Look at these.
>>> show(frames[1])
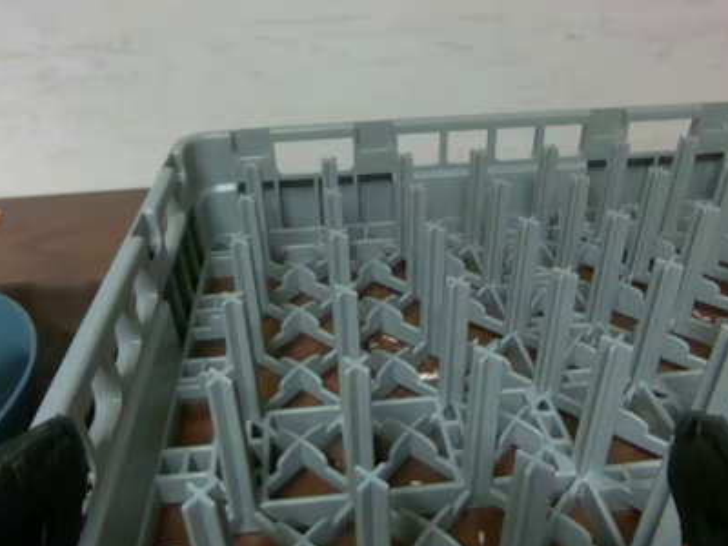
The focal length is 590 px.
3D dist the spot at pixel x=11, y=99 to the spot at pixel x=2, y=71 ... 2.5cm
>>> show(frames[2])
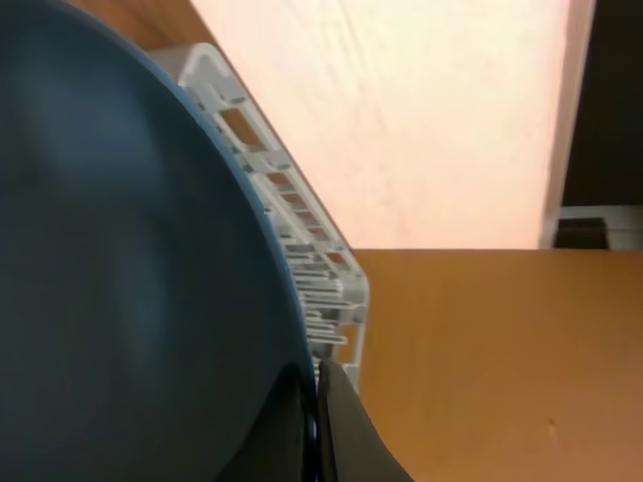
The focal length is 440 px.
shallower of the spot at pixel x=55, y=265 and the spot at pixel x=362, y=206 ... the spot at pixel x=55, y=265
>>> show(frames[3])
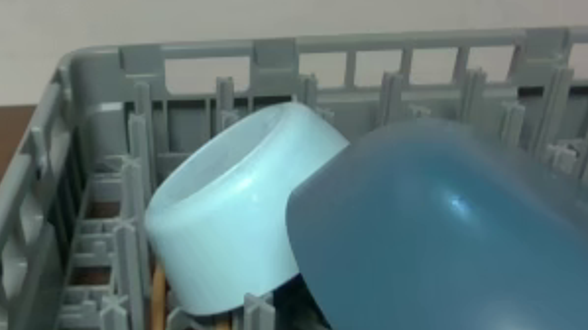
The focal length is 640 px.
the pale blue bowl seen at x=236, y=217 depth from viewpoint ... 26.5cm
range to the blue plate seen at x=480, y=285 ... 15.8cm
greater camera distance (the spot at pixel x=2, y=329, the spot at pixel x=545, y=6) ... the spot at pixel x=545, y=6
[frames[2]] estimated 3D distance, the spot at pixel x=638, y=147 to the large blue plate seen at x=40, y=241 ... 74.9cm
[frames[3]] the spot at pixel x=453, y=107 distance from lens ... 49.2cm
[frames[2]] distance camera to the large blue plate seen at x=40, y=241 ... 11.9cm
